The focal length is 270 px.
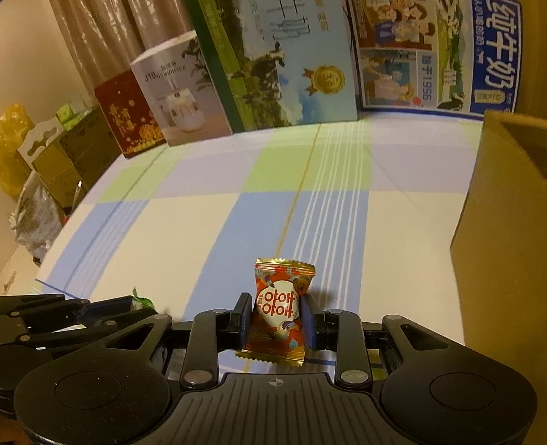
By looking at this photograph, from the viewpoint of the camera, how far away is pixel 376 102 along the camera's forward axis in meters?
0.363

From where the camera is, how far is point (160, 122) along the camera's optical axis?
0.415m

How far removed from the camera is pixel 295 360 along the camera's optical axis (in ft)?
0.397

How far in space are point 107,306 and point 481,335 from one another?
25.6cm

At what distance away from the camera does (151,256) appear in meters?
0.273

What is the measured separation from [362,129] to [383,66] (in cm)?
10.7

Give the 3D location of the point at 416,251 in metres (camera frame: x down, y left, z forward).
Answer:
(0.023, -0.121, 0.201)

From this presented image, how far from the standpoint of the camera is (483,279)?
120mm

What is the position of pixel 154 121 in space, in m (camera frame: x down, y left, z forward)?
(-0.189, 0.221, 0.435)

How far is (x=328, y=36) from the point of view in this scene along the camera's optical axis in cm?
27.6

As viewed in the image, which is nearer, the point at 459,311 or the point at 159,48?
the point at 459,311

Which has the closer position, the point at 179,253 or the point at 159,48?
the point at 179,253

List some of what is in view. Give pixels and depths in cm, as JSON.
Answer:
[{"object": "red candy packet", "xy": [279, 312], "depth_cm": 13.0}]

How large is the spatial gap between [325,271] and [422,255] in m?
0.085

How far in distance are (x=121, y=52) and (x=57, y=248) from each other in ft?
4.317

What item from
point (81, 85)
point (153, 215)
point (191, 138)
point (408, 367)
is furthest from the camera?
point (81, 85)

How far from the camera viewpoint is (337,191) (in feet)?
0.892

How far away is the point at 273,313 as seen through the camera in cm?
13.0
